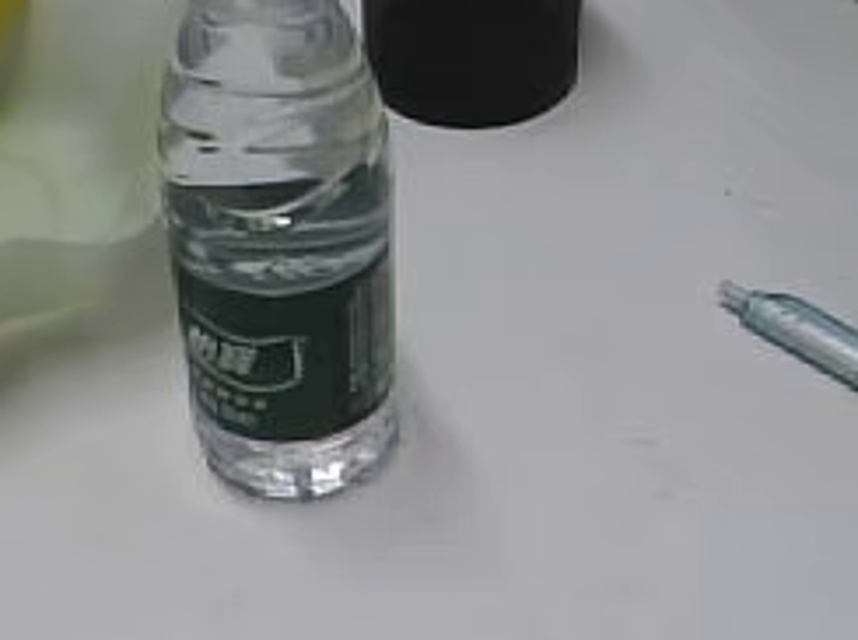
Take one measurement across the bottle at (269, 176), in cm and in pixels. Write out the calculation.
Actual size ~ 5.4 cm
Opposite edges: (162, 179), (386, 174)
Size in the image = sqrt((386 - 162)**2 + (179 - 174)**2) = 224 px
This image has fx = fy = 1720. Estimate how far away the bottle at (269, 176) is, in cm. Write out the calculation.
Depth = focal length * actual size / size in the image = 1720 * 5.4 / 224 = 41.5 cm
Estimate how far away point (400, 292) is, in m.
0.545
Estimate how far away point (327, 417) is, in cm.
46.0
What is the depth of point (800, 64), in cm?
62.3
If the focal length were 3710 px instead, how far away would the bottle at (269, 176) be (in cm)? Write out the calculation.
Depth = focal length * actual size / size in the image = 3710 * 5.4 / 224 = 89.4 cm
